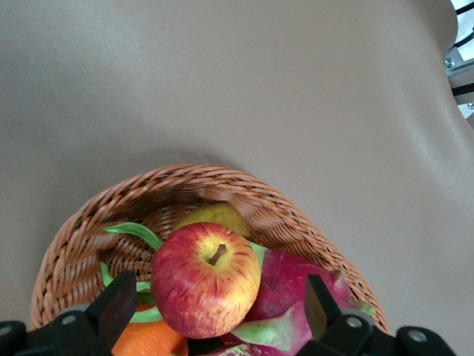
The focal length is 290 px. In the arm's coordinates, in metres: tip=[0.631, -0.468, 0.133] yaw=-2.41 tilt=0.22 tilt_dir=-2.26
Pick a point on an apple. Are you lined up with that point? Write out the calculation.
Apple: pixel (206, 274)
Where the gripper would land: (221, 289)
Gap right in the picture ~ -0.008 m
Gap up in the picture ~ 0.008 m
Picture right, in the arm's axes = (cos(yaw), sin(yaw)) = (cos(-2.41), sin(-2.41)) = (-0.744, -0.668)
Picture up, in the arm's axes = (-sin(yaw), cos(yaw)) = (0.668, -0.744)
Move = gap right * picture right + gap up * picture up = -0.008 * (-0.744, -0.668) + 0.008 * (0.668, -0.744) = (0.011, -0.001) m
Target = tip + move = (0.631, -0.468) + (0.011, -0.001) = (0.642, -0.469) m
Distance to move = sqrt(0.011**2 + (-0.001)**2) = 0.011 m
Lined up (within 0.02 m)? 0.011 < 0.02, so yes
